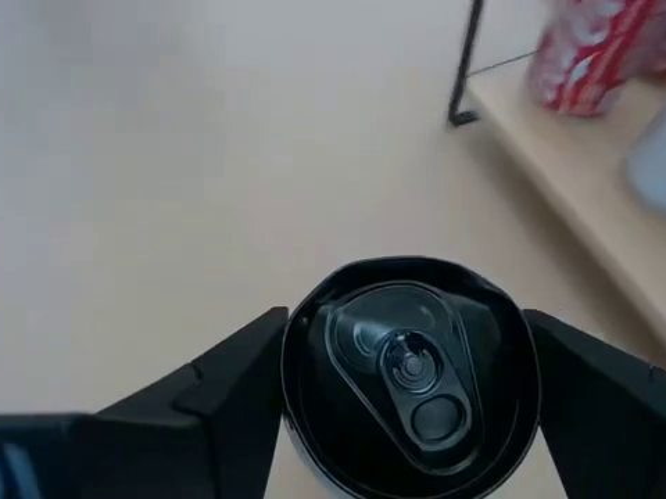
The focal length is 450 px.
Input: What is the depth value of the surface at [240, 388]?
Output: Approximately 7.2 cm.
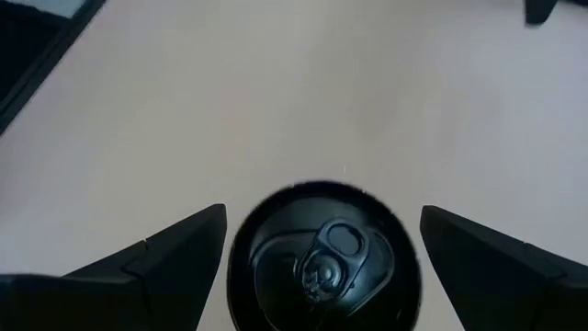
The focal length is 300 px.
Input: What is the depth value of the surface at [199, 299]?
Output: Approximately 8.5 cm.
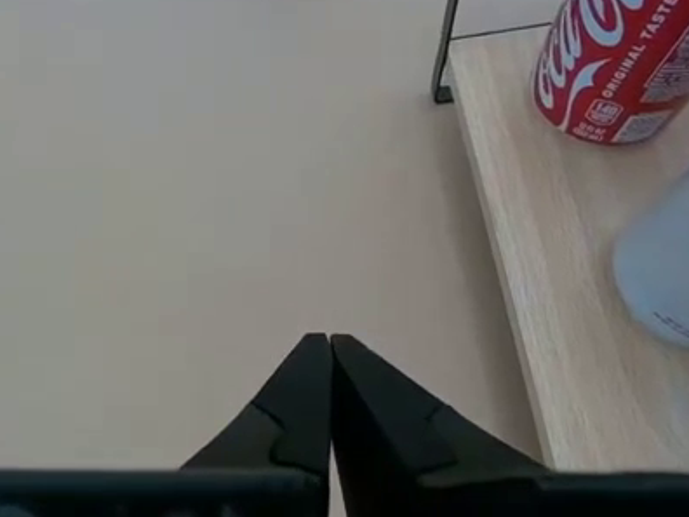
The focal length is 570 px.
Input: What is the depth value of the surface at [611, 295]?
Output: Approximately 26.3 cm.
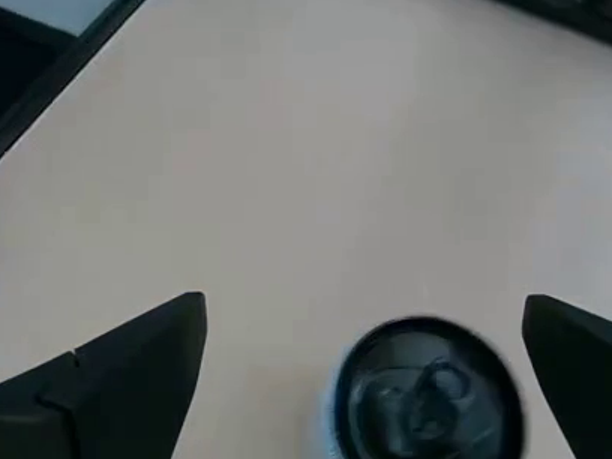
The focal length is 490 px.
Input: What is the depth value of the surface at [6, 179]?
Output: Approximately 33.9 cm.
